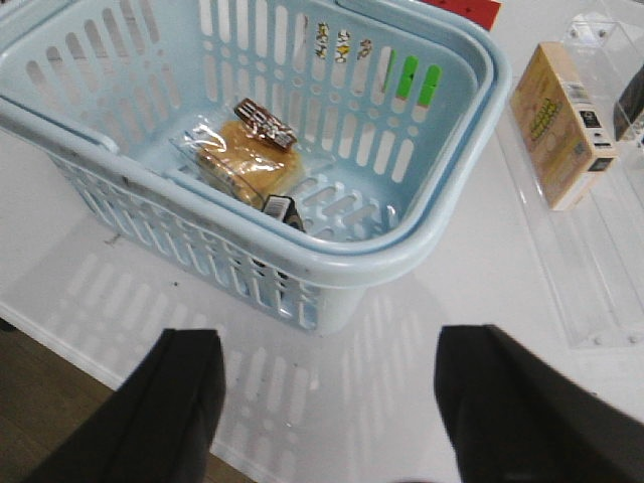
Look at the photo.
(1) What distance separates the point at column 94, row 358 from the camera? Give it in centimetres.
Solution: 39.1 centimeters
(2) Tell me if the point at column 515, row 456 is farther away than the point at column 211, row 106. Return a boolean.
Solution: False
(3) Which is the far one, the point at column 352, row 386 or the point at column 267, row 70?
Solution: The point at column 267, row 70
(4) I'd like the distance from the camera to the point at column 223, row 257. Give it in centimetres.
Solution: 34.5 centimeters
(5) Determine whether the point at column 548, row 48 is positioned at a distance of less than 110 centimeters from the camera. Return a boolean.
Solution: True
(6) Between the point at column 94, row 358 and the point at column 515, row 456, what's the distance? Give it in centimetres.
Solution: 38.1 centimeters
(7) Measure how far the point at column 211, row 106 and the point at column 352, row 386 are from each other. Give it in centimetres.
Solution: 31.7 centimeters
